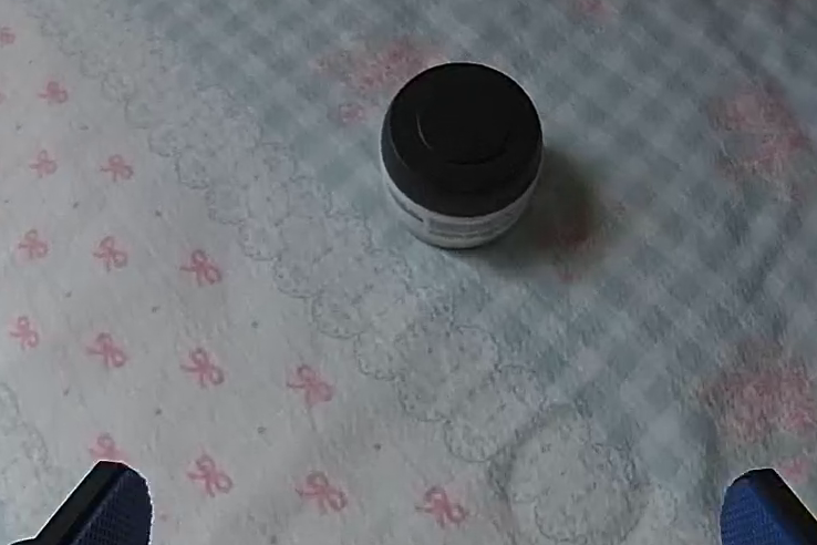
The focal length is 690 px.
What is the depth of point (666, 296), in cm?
23.5
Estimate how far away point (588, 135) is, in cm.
25.5
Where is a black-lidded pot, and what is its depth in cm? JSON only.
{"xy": [459, 132], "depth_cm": 20.7}
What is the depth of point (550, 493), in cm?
21.5
